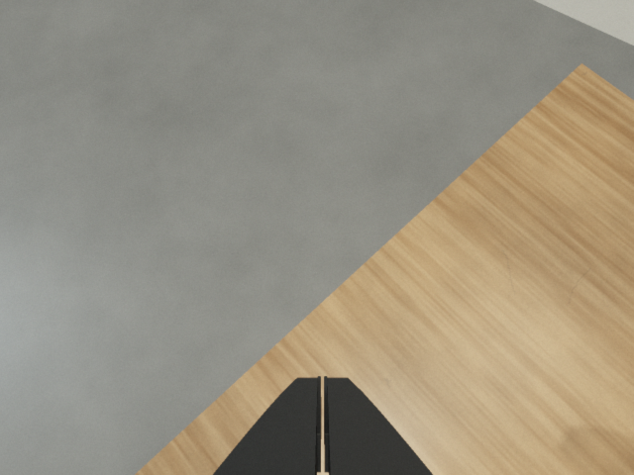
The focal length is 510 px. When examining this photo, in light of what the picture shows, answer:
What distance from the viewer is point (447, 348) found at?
0.22m

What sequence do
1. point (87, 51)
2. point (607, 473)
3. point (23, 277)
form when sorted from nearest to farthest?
1. point (607, 473)
2. point (23, 277)
3. point (87, 51)

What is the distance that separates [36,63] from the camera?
29.3cm

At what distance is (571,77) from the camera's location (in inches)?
10.14

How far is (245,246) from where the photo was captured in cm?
24.6

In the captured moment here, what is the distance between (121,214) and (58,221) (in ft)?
0.11

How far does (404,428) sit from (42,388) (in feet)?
0.54

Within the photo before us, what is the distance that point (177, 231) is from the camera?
0.25 metres

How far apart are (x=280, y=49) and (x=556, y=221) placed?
0.17 meters

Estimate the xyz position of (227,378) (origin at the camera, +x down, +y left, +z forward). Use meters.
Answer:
(0.063, 0.040, 0.227)

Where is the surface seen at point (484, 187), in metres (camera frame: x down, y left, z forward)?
(-0.024, -0.081, 0.243)

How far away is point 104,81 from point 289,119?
0.360 feet

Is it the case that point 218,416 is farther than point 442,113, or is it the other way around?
point 442,113

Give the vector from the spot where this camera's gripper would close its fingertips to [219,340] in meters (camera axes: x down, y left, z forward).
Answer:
(0.005, 0.046, 0.095)

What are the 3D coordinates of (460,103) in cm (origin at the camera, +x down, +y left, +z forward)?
(-6.9, -7.4, 26.0)

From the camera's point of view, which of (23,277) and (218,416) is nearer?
(218,416)

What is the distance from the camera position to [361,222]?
0.803 ft

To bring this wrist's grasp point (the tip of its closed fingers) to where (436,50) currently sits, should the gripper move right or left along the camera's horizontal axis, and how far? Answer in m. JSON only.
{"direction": "right", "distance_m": 0.063}

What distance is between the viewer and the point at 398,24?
0.28m

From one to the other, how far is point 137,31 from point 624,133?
26.8cm

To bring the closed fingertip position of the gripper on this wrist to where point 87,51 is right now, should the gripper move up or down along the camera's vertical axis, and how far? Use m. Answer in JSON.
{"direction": "up", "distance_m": 0.150}

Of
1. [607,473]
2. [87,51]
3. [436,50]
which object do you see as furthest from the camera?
[87,51]

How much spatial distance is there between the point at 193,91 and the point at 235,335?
137 millimetres

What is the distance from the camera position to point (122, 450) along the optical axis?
22.1cm

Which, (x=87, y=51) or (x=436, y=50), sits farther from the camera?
(x=87, y=51)

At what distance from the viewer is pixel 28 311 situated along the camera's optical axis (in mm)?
246

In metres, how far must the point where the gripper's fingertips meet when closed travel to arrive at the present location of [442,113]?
0.17
